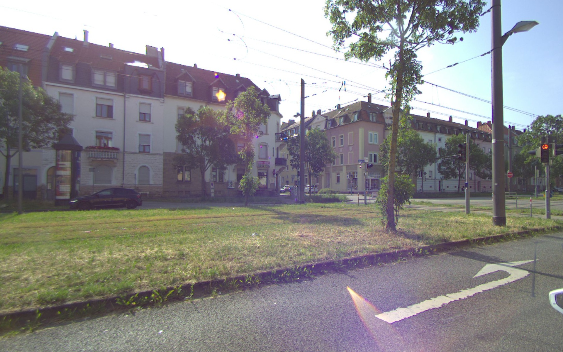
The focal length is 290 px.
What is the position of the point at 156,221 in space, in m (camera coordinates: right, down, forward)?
(-4.15, 1.38, 9.44)

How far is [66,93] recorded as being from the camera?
3011 cm

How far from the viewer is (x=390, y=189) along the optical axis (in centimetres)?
766

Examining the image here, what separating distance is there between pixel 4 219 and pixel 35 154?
23.7 m

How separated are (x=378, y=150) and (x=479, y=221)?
147 ft

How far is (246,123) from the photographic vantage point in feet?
57.6

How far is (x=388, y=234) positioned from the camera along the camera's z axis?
23.1 feet

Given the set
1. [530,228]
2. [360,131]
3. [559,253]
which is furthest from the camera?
[360,131]

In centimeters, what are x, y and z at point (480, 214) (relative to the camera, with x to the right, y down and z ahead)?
(798, 143, 1171)

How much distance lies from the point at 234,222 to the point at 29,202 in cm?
1779

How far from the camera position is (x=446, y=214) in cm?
1215

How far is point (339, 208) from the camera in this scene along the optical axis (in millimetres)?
14406

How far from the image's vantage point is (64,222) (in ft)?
30.2

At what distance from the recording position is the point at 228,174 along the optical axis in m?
38.4

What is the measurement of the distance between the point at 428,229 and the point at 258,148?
113 ft

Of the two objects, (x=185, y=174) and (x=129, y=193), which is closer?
(x=129, y=193)

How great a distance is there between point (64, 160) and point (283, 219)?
19.3 meters

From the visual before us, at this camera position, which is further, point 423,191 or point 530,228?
point 423,191

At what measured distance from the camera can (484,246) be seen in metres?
6.67

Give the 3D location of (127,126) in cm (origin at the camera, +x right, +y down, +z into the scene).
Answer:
(-1758, -553, 3245)

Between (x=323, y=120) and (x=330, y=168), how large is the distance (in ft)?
32.3

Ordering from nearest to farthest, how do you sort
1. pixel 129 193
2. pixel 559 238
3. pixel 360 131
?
pixel 559 238 → pixel 129 193 → pixel 360 131
